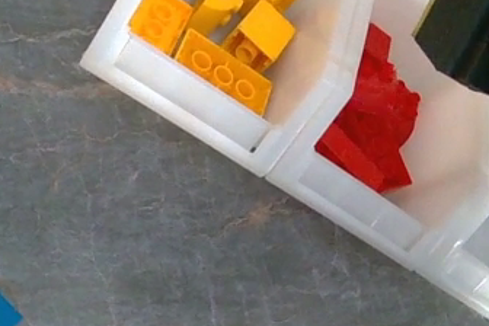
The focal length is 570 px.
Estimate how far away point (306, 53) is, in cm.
34.6
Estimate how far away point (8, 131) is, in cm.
29.0
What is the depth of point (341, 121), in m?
0.381
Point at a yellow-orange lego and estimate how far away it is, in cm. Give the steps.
Pixel: (216, 66)
Endpoints: (182, 43), (266, 100)
Apparent span = √((266 - 182)² + (100 - 43)²) = 102 px
Real span ≈ 6.3 cm
Depth = focal length · real span / apparent span = 570 · 6.3 / 102 = 35.2 cm
